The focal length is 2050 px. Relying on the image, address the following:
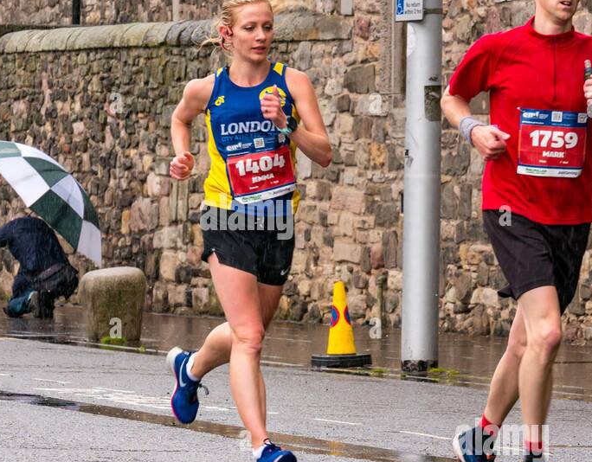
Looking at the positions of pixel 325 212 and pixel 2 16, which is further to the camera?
pixel 2 16

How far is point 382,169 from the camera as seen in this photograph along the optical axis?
18971 mm

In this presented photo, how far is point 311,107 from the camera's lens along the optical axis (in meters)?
8.13

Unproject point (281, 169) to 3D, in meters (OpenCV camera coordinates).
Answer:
(-0.06, -0.24, 8.05)

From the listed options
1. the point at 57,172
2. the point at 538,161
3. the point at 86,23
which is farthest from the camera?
the point at 86,23

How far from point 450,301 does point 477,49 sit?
10.7m

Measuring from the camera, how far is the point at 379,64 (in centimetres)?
1909

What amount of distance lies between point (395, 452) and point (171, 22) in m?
15.2

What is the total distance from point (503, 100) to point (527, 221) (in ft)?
1.48

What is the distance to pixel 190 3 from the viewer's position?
24420mm

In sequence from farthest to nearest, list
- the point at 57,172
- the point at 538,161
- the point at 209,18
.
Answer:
the point at 209,18 > the point at 57,172 > the point at 538,161

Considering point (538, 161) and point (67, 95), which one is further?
point (67, 95)

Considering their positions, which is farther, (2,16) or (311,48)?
(2,16)

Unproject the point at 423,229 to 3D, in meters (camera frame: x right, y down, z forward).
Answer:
(0.87, -0.01, 14.01)

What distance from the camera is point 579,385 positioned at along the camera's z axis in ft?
43.0

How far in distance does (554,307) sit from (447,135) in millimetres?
11129

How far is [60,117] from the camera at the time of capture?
23.6 meters

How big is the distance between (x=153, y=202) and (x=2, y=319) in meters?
2.61

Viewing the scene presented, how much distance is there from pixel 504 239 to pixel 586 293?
31.3 feet

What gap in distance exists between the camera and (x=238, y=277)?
7956 millimetres

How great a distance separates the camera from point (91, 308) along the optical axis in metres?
16.8

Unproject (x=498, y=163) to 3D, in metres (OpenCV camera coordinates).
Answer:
(0.73, -0.24, 7.39)

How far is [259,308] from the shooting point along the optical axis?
316 inches
